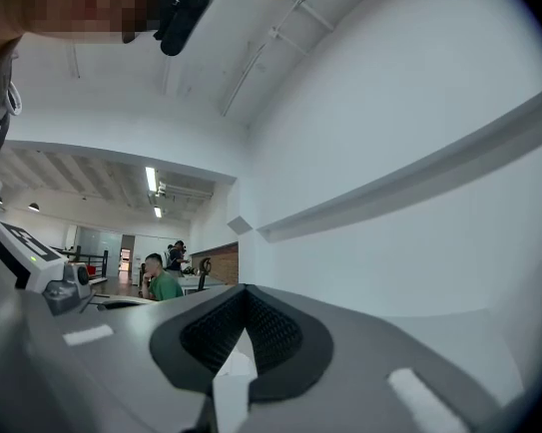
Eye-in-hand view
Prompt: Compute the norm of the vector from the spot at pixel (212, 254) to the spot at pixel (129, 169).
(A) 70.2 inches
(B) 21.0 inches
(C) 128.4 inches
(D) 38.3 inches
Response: (C) 128.4 inches

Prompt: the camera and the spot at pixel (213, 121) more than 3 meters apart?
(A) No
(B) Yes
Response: (A) No

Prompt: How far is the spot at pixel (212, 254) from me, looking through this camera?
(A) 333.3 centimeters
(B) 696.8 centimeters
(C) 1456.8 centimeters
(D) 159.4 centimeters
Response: (A) 333.3 centimeters

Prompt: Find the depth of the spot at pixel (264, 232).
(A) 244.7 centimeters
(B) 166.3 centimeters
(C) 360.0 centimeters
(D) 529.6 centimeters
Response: (B) 166.3 centimeters

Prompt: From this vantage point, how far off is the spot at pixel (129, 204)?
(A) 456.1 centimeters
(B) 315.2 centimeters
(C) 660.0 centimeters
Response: (A) 456.1 centimeters

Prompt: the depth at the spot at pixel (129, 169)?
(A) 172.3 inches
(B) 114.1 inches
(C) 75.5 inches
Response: (B) 114.1 inches

